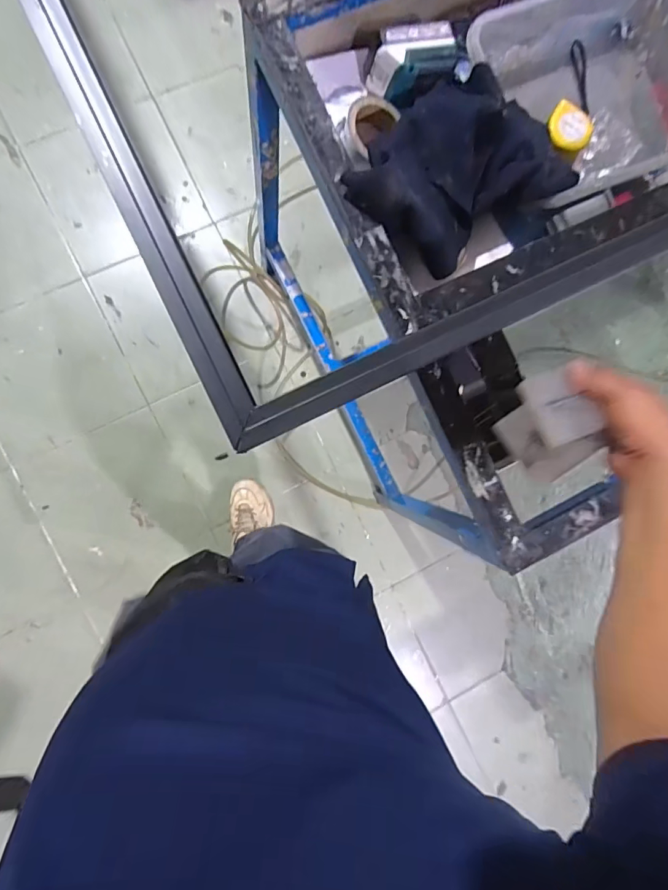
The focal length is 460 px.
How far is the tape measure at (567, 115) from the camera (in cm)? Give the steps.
Edges: (584, 48), (554, 147)
Actual size ≈ 15.7 cm
Size in the image = √((584 - 554)² + (147 - 48)²) = 103 px
Distance from the camera = focal length · actual size / size in the image = 460 · 15.7 / 103 = 70.1 cm
